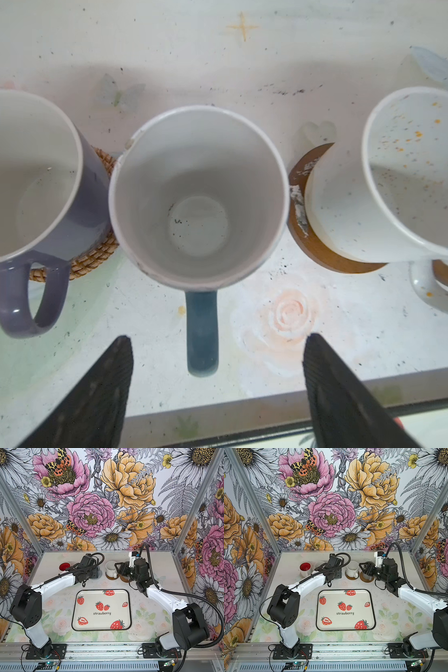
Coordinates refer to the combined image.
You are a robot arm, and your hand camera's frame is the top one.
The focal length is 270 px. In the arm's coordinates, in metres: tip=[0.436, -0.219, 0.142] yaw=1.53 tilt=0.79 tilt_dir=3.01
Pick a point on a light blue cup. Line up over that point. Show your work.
Light blue cup: pixel (198, 198)
Spot straight below the gripper: (211, 338)
Error right in the picture ≈ -0.006 m
Error up in the picture ≈ 0.091 m
Picture right, in the arm's axes = (cos(yaw), sin(yaw)) = (cos(1.53), sin(1.53)) = (0.041, 0.999)
Picture up, in the arm's axes = (-sin(yaw), cos(yaw)) = (-0.999, 0.041)
Move = error right × picture right + error up × picture up = -0.006 × (0.041, 0.999) + 0.091 × (-0.999, 0.041) = (-0.091, -0.002) m
Target = tip + move = (0.436, -0.219) + (-0.091, -0.002) = (0.345, -0.221) m
Length of the move = √((-0.091)² + (-0.002)²) = 0.091 m
Lined up already (within 0.02 m)? 0.091 ≥ 0.02, so no
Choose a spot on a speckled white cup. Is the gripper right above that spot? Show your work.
Speckled white cup: pixel (437, 174)
Spot straight below the gripper: (211, 338)
Error right in the picture ≈ 0.158 m
Error up in the picture ≈ 0.091 m
Picture right, in the arm's axes = (cos(yaw), sin(yaw)) = (cos(1.53), sin(1.53)) = (0.041, 0.999)
Picture up, in the arm's axes = (-sin(yaw), cos(yaw)) = (-0.999, 0.041)
Move = error right × picture right + error up × picture up = 0.158 × (0.041, 0.999) + 0.091 × (-0.999, 0.041) = (-0.084, 0.162) m
Target = tip + move = (0.436, -0.219) + (-0.084, 0.162) = (0.352, -0.057) m
Length of the move = √((-0.084)² + 0.162²) = 0.182 m
Lined up (within 0.02 m)? 0.182 ≥ 0.02, so no
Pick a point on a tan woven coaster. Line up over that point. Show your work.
Tan woven coaster: pixel (94, 258)
Spot straight below the gripper: (211, 338)
Error right in the picture ≈ -0.086 m
Error up in the picture ≈ 0.045 m
Picture right, in the arm's axes = (cos(yaw), sin(yaw)) = (cos(1.53), sin(1.53)) = (0.041, 0.999)
Picture up, in the arm's axes = (-sin(yaw), cos(yaw)) = (-0.999, 0.041)
Move = error right × picture right + error up × picture up = -0.086 × (0.041, 0.999) + 0.045 × (-0.999, 0.041) = (-0.048, -0.084) m
Target = tip + move = (0.436, -0.219) + (-0.048, -0.084) = (0.388, -0.303) m
Length of the move = √((-0.048)² + (-0.084)²) = 0.097 m
Lined up already (within 0.02 m)? 0.097 ≥ 0.02, so no
